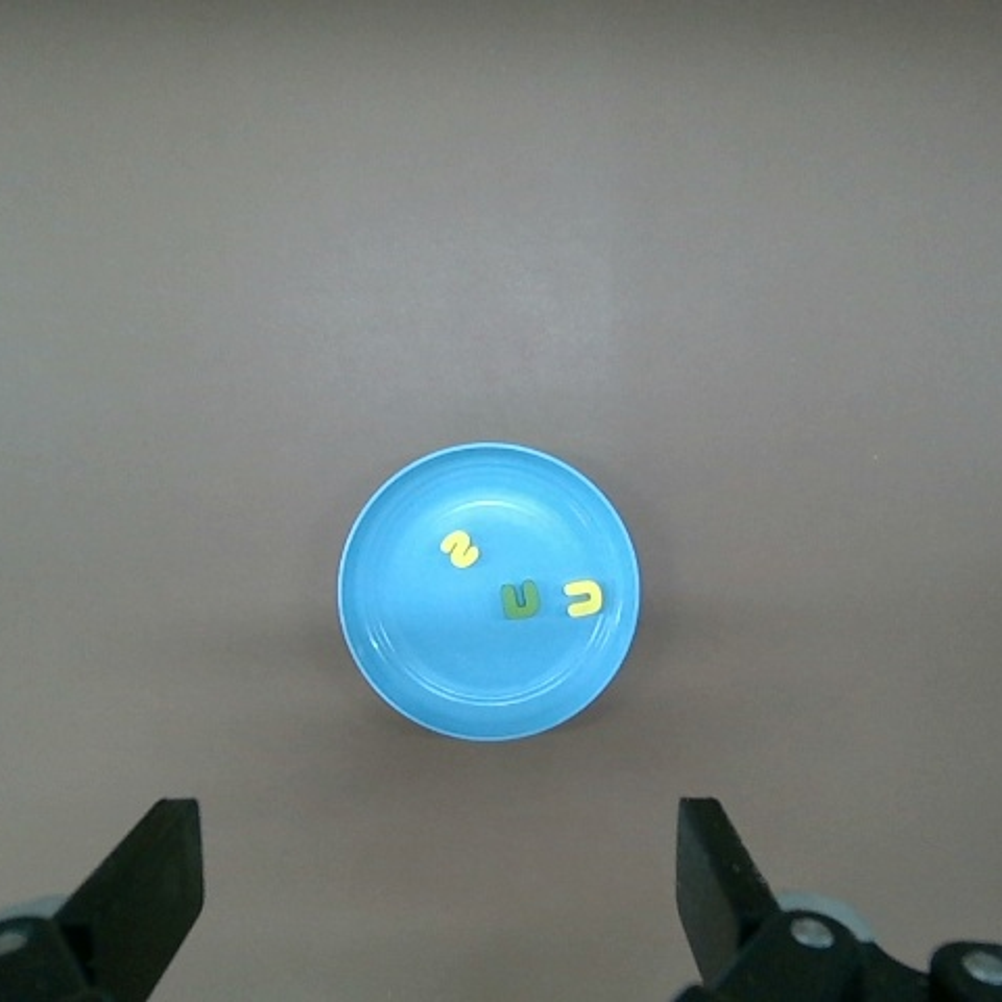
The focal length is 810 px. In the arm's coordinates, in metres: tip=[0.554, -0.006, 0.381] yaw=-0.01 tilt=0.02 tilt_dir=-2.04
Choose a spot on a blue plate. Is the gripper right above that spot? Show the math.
Blue plate: at (445, 656)
Where the gripper would land: (484, 540)
Error right in the image ≈ -0.028 m
Error up in the image ≈ -0.079 m
Image right, in the arm's axes = (cos(yaw), sin(yaw)) = (cos(-0.01), sin(-0.01)) = (1.000, -0.010)
Image up, in the arm's axes = (-sin(yaw), cos(yaw)) = (0.010, 1.000)
Move = error right × image right + error up × image up = -0.028 × (1.000, -0.010) + (-0.079) × (0.010, 1.000) = (-0.029, -0.079) m
Target = tip + move = (0.554, -0.006) + (-0.029, -0.079) = (0.525, -0.085) m
Distance to move = √((-0.029)² + (-0.079)²) = 0.084 m
Lined up (within 0.02 m)? 0.084 ≥ 0.02, so no
